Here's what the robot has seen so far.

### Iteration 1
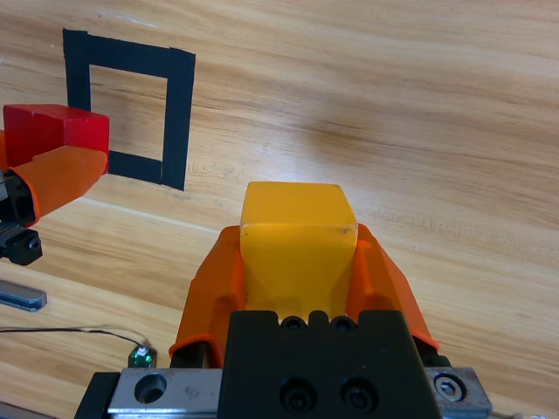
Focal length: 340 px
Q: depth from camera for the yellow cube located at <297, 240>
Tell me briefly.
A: Maybe 119 mm.
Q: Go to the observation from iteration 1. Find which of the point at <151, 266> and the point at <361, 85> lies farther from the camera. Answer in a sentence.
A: That would be the point at <151, 266>.
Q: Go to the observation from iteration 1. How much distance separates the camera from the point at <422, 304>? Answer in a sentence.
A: That's 277 mm.

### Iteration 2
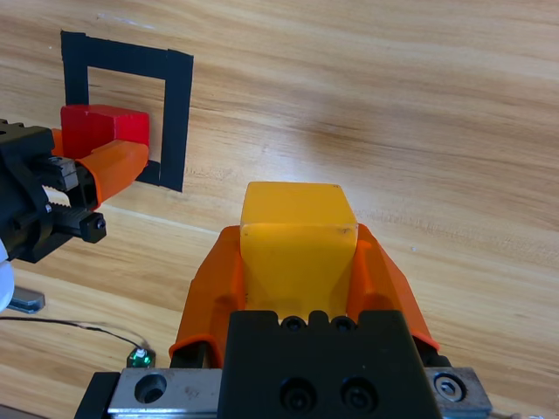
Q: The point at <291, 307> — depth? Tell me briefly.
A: Around 132 mm.
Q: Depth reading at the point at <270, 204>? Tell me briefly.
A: 128 mm, roughly.
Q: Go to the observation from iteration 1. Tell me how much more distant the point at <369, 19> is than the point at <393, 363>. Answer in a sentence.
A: My estimate is 142 mm.
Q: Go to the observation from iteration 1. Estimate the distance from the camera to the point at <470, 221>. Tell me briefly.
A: About 246 mm from the camera.

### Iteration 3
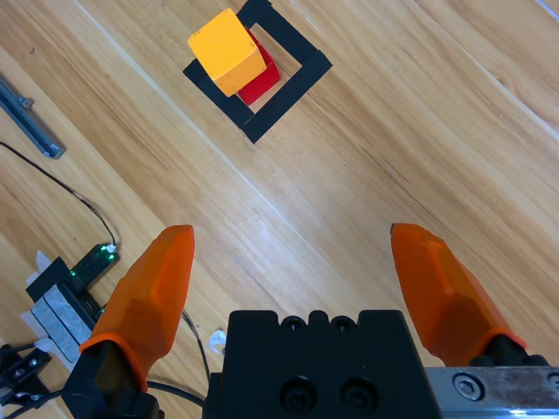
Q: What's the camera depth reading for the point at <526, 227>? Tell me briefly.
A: 294 mm, roughly.
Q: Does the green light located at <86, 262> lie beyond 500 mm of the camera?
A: no
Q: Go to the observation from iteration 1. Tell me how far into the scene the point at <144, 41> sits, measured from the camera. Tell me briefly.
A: 240 mm from the camera.
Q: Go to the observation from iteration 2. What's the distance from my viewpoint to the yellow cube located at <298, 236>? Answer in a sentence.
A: It's roughly 119 mm from the lens.

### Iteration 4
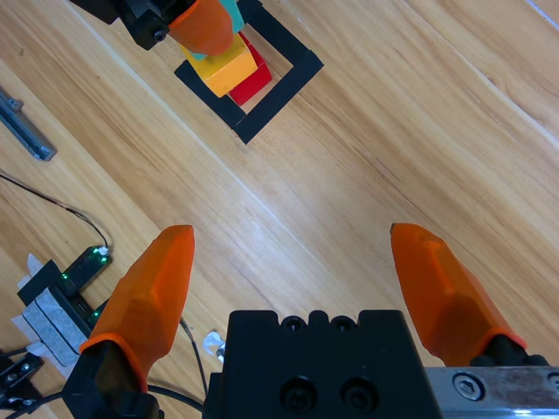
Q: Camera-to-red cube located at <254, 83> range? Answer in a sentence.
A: The camera is 303 mm from the red cube located at <254, 83>.
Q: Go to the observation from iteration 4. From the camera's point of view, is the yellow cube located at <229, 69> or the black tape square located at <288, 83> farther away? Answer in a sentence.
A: I think the black tape square.
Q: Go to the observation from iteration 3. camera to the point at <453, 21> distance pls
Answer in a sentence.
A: That's 297 mm.
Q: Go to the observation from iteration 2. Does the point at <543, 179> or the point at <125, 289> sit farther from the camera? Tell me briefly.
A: The point at <125, 289>.
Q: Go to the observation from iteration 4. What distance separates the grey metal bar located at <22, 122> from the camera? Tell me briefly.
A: 344 mm or so.
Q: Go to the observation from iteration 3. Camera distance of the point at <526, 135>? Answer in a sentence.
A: I'd estimate 291 mm.
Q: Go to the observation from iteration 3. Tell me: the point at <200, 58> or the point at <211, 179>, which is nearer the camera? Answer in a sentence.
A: The nearer one is the point at <200, 58>.
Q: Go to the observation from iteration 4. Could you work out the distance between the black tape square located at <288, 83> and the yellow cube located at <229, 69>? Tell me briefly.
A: Best guess: 84 mm.
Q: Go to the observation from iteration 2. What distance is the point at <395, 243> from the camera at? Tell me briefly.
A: Maybe 263 mm.
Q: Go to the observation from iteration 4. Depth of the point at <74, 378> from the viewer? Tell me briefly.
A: Looks like 75 mm.
